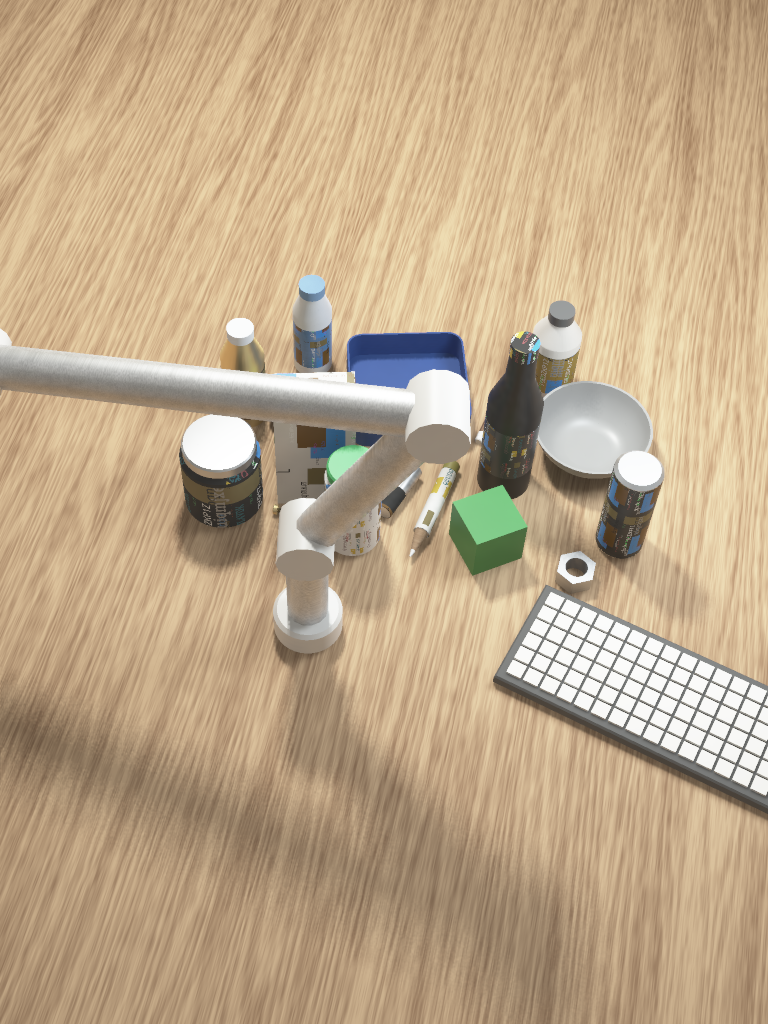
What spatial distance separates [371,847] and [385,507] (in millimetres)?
389

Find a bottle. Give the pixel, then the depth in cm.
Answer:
(512, 421), 149.6 cm

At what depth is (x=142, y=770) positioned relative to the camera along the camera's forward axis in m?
1.403

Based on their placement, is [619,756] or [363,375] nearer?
[619,756]

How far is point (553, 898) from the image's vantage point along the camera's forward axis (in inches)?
52.74

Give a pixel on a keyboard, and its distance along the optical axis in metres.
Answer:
[643, 693], 1.451 metres

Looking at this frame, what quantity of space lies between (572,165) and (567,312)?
1.388 feet

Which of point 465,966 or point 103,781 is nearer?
point 465,966

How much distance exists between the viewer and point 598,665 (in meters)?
1.468

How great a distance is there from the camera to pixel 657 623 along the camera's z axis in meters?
1.520

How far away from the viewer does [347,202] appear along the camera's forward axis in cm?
188.7

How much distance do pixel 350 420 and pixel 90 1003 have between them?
1.874 feet

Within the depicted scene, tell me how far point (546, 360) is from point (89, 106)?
79.5 cm

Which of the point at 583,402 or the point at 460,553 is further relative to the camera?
the point at 583,402

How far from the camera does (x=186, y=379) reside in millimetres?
1258

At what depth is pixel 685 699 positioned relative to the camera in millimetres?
1448

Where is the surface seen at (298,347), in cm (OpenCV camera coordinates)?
(-10.1, -19.4, 167.5)

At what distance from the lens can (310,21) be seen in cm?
211.3

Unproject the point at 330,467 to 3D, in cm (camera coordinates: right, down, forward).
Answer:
(-5.5, -4.6, 146.6)
